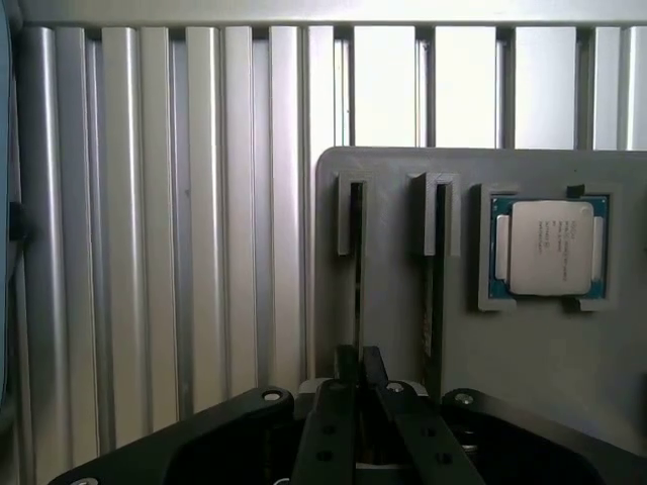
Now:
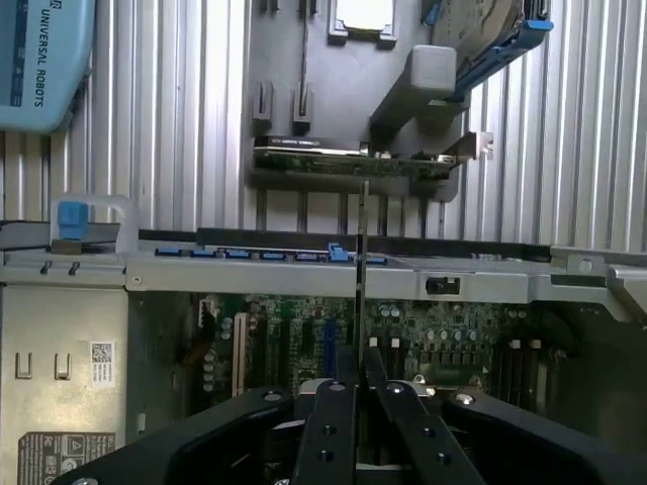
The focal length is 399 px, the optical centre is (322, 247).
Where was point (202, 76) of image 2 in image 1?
[227, 378]
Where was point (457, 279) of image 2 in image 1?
out of view
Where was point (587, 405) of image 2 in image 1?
out of view
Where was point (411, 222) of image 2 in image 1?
out of view
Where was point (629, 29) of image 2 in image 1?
out of view
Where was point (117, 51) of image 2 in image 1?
[68, 342]
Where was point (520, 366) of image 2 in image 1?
out of view
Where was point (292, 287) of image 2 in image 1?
out of view
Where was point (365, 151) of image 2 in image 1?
out of view
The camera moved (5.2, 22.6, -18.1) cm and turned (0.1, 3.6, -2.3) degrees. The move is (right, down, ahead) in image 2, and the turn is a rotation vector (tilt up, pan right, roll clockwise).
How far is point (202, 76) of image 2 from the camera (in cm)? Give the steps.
Same point in image 1: (227, 378)
Lens distortion: small
Without the rotation = (227, 378) rotated by (-0.1, -3.6, 2.3) degrees = (195, 377)
Parallax in y = 377 − 76 = 301 px
Pixels from centre = 377 − 247 = 130 px
Depth = (focal length × move down − pixels from centre × move ahead) / parallax = (399 × 22.6 − 130 × (-18.1)) / 301 = (9017.4 − (-2353)) / 301 = 11370.4 / 301 = 37.8 cm
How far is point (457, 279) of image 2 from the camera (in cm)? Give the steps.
Same point in image 1: out of view, so can't triangulate
Estimated depth ≈ 22.4 cm
